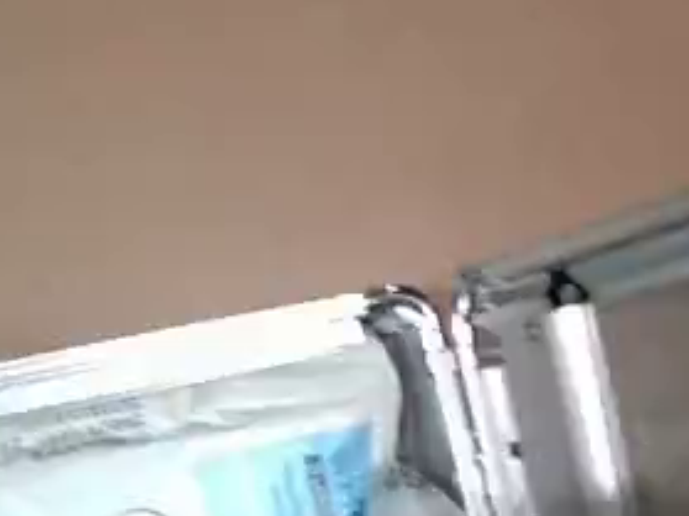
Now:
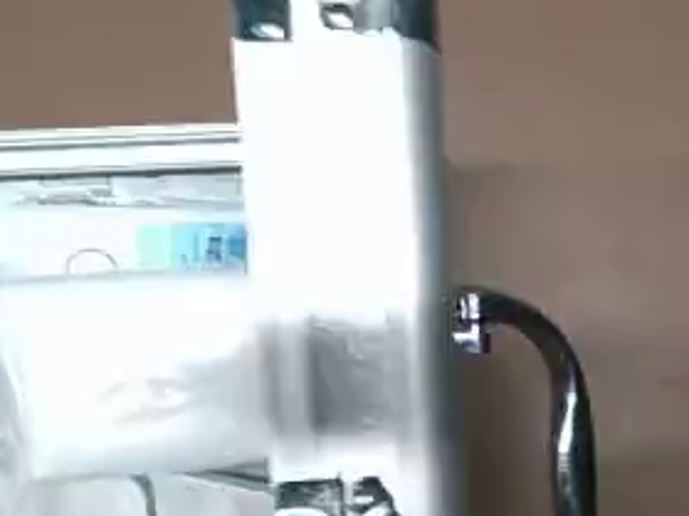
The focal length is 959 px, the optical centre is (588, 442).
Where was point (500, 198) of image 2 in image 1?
hidden
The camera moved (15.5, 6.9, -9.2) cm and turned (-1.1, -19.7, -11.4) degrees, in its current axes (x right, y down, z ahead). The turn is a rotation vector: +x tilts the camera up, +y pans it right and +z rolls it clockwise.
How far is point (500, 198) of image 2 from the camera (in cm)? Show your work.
In image 1: hidden, so can't triangulate
Estimated depth ~ 46.4 cm
